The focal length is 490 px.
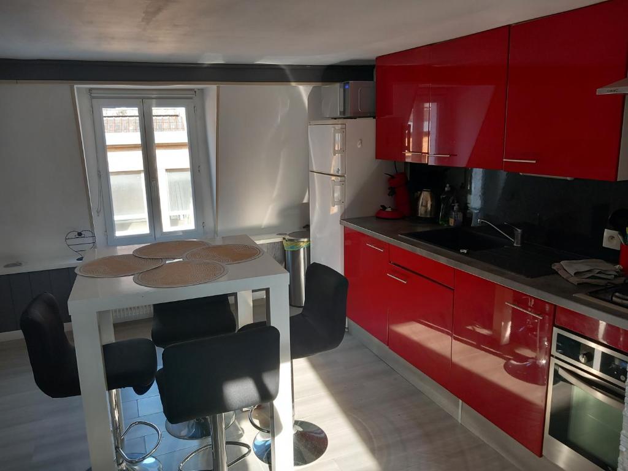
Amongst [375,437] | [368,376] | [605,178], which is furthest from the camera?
[368,376]

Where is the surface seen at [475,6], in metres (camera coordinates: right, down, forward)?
(0.71, -1.01, 2.17)

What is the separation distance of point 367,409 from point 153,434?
4.37 ft

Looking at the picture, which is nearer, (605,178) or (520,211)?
(605,178)

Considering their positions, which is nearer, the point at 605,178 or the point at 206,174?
the point at 605,178

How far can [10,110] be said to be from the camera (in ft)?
13.2

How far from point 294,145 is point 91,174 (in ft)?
6.34

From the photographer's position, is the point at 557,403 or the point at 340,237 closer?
the point at 557,403

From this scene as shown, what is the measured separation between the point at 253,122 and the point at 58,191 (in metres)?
1.85

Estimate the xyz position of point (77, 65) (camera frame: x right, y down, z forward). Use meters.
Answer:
(-1.67, -1.20, 3.46)

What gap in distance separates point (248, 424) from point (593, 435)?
1.91m

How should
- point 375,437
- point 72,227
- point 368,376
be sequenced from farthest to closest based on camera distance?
point 72,227 > point 368,376 > point 375,437

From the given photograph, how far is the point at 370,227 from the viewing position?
376 centimetres

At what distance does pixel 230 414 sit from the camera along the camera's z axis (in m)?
3.14

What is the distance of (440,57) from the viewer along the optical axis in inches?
128

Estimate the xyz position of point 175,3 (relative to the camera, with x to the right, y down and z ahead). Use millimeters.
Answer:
(-531, -886, 1878)

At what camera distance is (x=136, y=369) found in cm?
229

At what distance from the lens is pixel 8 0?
5.88ft

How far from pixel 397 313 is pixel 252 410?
119cm

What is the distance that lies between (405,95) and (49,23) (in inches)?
94.0

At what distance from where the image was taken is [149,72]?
362 cm

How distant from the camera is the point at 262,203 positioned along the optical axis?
17.0 ft

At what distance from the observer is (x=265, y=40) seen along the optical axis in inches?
111
